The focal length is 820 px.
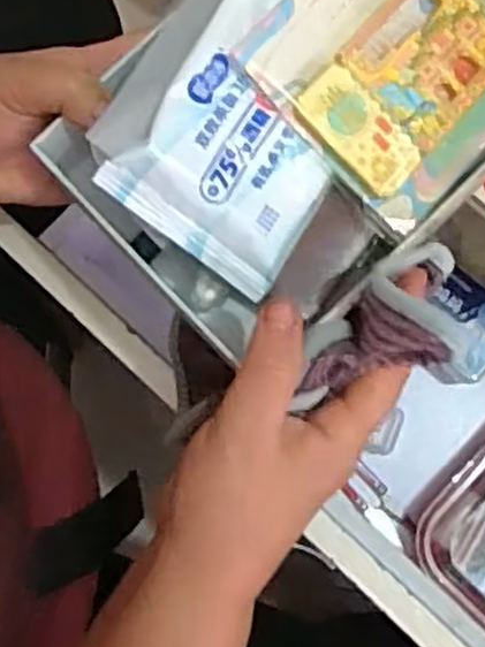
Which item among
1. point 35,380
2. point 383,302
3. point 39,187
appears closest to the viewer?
point 383,302

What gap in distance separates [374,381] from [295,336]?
4.5 cm

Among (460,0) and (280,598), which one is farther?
(280,598)

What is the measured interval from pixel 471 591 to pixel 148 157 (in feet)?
1.197

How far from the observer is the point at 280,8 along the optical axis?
308mm

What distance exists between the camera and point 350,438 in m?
0.320

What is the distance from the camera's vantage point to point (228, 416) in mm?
298

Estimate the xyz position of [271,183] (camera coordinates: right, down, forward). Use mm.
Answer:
(11, -54, 314)

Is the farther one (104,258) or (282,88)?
(104,258)

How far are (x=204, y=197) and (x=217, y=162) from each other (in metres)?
0.014

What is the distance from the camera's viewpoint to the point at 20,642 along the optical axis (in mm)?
383

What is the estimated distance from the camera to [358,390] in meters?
0.324

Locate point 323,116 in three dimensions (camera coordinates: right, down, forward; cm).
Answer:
(3.1, -7.9, 31.0)

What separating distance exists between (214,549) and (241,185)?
5.28 inches

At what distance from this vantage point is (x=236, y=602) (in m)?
0.317

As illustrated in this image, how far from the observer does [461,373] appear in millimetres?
554

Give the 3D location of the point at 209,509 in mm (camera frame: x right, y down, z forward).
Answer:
(-12, 66, 301)

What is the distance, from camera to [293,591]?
20.87 inches

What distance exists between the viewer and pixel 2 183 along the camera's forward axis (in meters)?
0.370

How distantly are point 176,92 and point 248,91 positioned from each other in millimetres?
28

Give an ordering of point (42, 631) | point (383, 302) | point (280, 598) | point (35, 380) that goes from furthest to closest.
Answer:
point (280, 598)
point (35, 380)
point (42, 631)
point (383, 302)

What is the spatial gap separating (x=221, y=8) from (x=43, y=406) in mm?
260

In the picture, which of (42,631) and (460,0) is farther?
(42,631)
